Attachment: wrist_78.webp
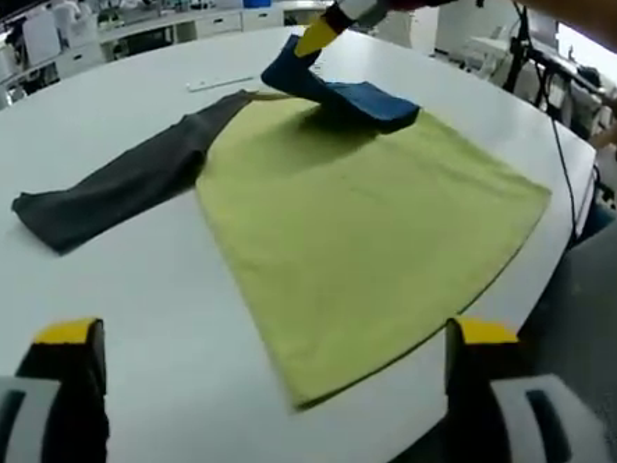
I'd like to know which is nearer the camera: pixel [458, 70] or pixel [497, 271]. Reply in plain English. Pixel [497, 271] is closest.
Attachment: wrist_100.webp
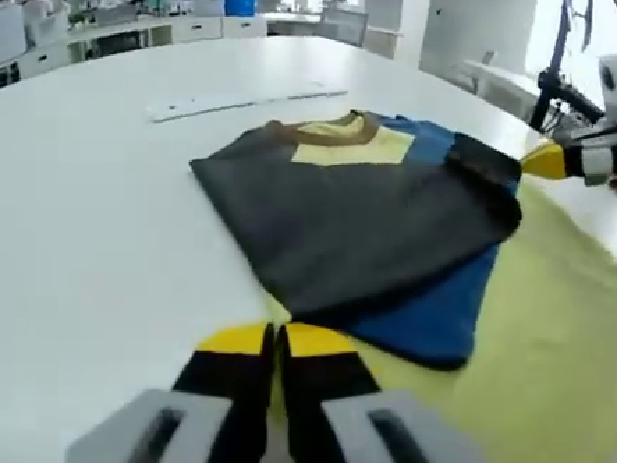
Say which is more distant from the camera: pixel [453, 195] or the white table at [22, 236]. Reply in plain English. I'd go with pixel [453, 195].
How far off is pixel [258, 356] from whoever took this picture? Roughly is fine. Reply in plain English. Depth: 9cm.
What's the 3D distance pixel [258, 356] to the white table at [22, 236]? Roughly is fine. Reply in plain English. ~20cm
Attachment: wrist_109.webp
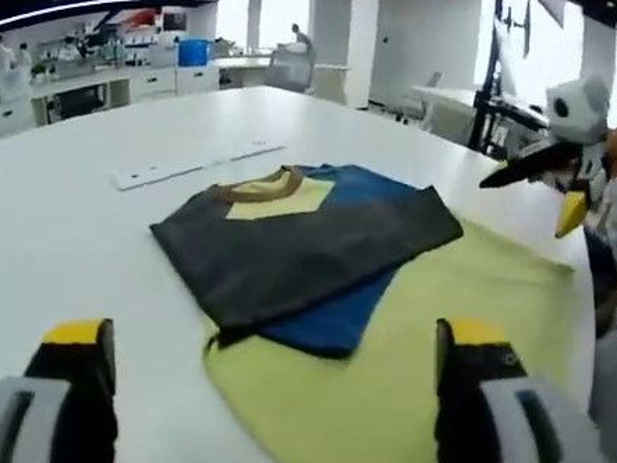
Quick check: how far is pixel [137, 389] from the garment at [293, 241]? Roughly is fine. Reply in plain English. Roughly 20cm in a straight line.
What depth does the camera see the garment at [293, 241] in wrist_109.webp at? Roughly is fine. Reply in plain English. That's 29cm.
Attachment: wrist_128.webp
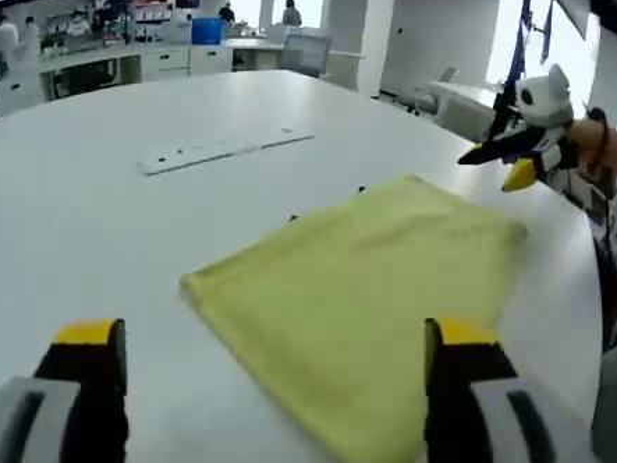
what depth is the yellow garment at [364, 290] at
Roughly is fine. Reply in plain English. About 24cm from the camera.
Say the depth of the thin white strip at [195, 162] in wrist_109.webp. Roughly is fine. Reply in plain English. Depth: 43cm.
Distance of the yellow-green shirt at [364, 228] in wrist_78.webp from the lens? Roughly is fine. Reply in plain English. I'd estimate 25cm.
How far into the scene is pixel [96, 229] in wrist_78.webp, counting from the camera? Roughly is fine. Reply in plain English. I'd estimate 23cm.
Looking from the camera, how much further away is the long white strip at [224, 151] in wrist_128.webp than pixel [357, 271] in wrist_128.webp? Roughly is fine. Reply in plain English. The long white strip at [224, 151] in wrist_128.webp sits 15cm further back.
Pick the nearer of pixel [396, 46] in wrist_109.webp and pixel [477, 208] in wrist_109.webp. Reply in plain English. Pixel [477, 208] in wrist_109.webp is closer to the camera.
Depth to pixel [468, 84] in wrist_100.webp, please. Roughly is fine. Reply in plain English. 239cm from the camera.
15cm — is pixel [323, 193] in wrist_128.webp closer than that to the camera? no
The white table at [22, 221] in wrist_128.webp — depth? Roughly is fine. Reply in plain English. Close to 21cm.
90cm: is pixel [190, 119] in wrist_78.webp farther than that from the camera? no
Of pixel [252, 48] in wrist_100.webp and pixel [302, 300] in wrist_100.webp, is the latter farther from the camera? no
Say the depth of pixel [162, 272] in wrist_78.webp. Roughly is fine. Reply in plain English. Roughly 21cm.
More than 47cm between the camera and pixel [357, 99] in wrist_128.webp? yes
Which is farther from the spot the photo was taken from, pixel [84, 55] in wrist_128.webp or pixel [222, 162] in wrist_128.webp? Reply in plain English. Looks like pixel [84, 55] in wrist_128.webp.
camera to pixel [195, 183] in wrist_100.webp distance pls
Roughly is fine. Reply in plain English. That's 21cm.
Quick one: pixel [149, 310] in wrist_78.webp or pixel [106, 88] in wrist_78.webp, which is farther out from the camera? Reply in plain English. Pixel [106, 88] in wrist_78.webp, I'd say.
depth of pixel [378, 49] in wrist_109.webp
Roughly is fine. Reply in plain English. 428cm.
